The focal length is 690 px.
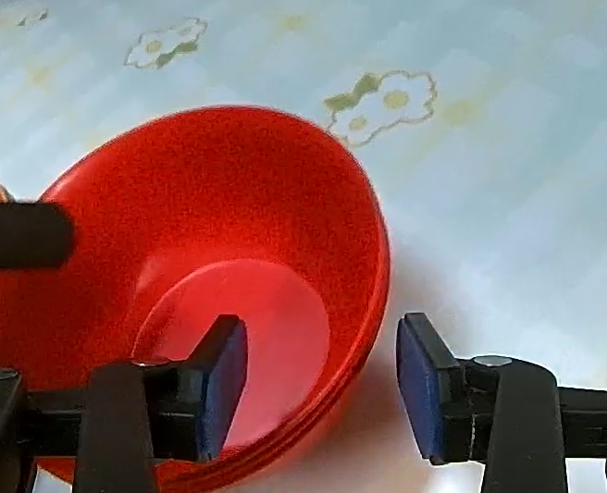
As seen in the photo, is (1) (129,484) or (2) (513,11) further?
(2) (513,11)

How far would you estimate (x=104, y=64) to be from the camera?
35.1 centimetres

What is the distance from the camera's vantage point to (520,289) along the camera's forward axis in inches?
7.95

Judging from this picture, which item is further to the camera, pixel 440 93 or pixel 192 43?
pixel 192 43

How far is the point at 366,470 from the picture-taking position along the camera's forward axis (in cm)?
18.4

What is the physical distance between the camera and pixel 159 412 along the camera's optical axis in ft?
0.313

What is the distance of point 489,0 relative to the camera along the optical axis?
0.933 ft

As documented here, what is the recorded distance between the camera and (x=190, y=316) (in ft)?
0.642

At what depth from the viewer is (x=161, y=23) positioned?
0.359m

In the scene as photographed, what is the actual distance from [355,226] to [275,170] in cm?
3.0

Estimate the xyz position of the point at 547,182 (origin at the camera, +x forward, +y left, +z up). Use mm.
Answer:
(221, -81, 20)

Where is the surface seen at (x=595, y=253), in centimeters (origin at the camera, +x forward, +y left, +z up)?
(20.0, -8.9, -0.4)

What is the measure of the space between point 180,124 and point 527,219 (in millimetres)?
114

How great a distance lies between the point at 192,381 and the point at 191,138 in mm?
92

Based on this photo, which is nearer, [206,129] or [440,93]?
[206,129]

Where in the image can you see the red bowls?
(215,222)

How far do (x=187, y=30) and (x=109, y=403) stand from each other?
29.4cm

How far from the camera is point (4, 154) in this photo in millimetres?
332
